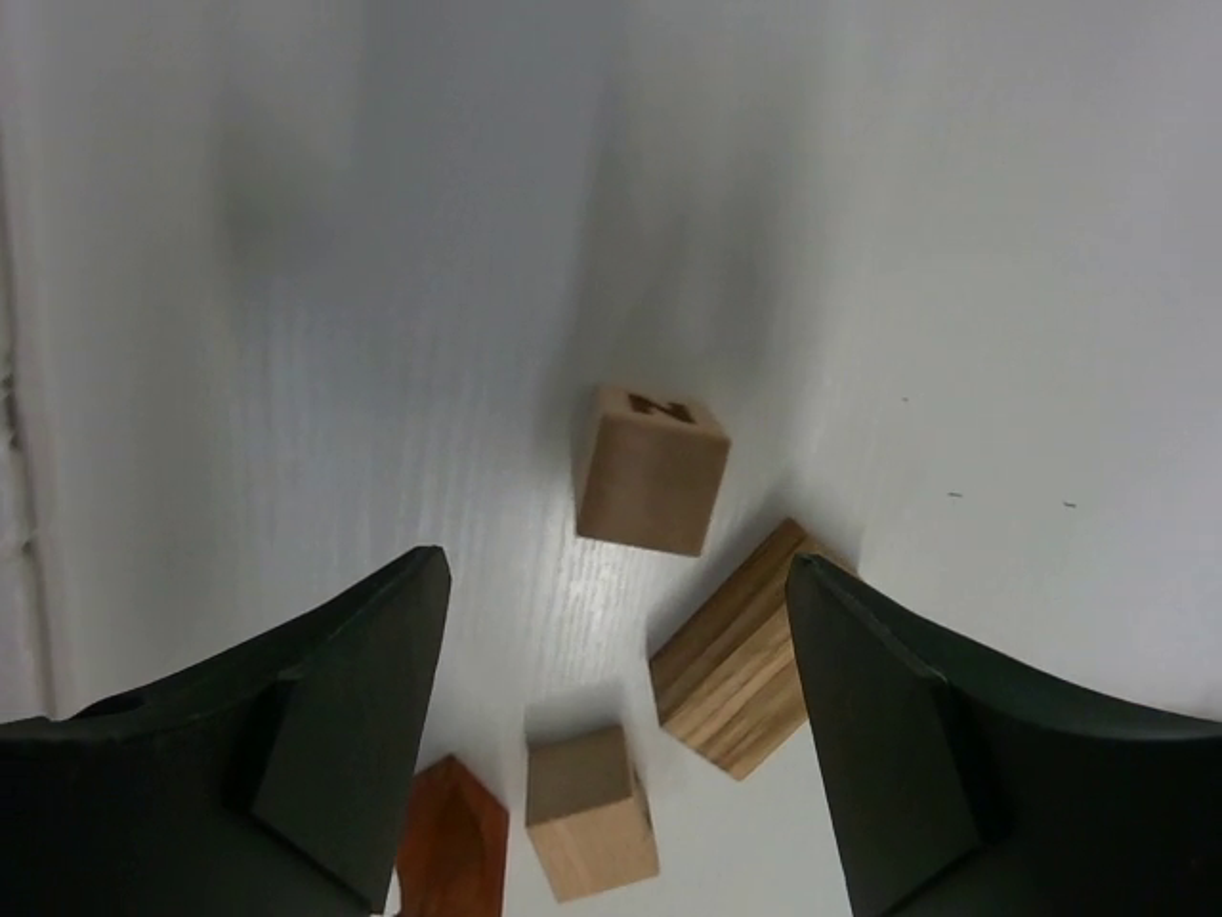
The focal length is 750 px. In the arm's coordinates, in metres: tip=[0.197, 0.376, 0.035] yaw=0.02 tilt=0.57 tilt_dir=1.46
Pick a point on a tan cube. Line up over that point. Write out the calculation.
Tan cube: at (655, 449)
Where the gripper would land: (603, 537)
Gap right in the image ≈ 0.011 m
Gap up in the image ≈ 0.020 m
Image right, in the arm's axes = (cos(yaw), sin(yaw)) = (cos(0.02), sin(0.02)) = (1.000, 0.020)
Image up, in the arm's axes = (-sin(yaw), cos(yaw)) = (-0.020, 1.000)
Move = gap right × image right + gap up × image up = 0.011 × (1.000, 0.020) + 0.020 × (-0.020, 1.000) = (0.011, 0.020) m
New position = tip + move = (0.197, 0.376) + (0.011, 0.020) = (0.208, 0.396) m
Distance to move = √(0.011² + 0.020²) = 0.023 m
Already lined up (within 0.02 m)? 0.023 ≥ 0.02, so no
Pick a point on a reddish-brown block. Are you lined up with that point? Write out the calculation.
Reddish-brown block: at (455, 839)
Where the gripper would land: (603, 537)
Gap right in the image ≈ -0.041 m
Gap up in the image ≈ -0.094 m
Image right, in the arm's axes = (cos(yaw), sin(yaw)) = (cos(0.02), sin(0.02)) = (1.000, 0.020)
Image up, in the arm's axes = (-sin(yaw), cos(yaw)) = (-0.020, 1.000)
Move = gap right × image right + gap up × image up = -0.041 × (1.000, 0.020) + (-0.094) × (-0.020, 1.000) = (-0.039, -0.095) m
New position = tip + move = (0.197, 0.376) + (-0.039, -0.095) = (0.158, 0.281) m
Distance to move = √((-0.039)² + (-0.095)²) = 0.103 m
Lined up (within 0.02 m)? 0.103 ≥ 0.02, so no
